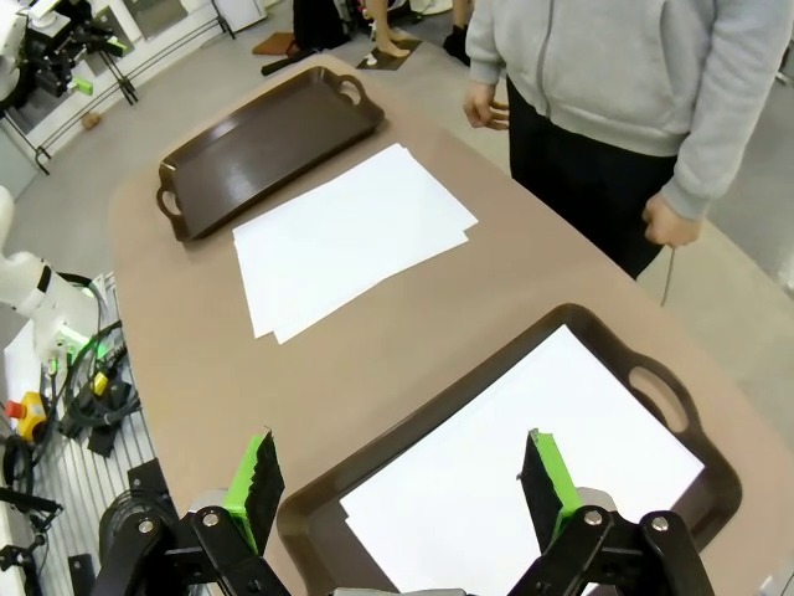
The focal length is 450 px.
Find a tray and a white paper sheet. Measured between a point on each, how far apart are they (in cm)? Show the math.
Tray: pixel (318, 112), depth ≈ 76.2 cm
White paper sheet: pixel (310, 255), depth ≈ 59.9 cm
Offset across the image ≈ 29.2 cm
Depth offset = 76.2 - 59.9 = 16.3 cm
Distance = √(offset across the image² + depth offset²) = √(29.2² + 16.3²) = 33.4 cm
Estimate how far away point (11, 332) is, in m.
2.113
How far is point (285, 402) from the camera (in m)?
0.500
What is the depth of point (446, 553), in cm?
38.0
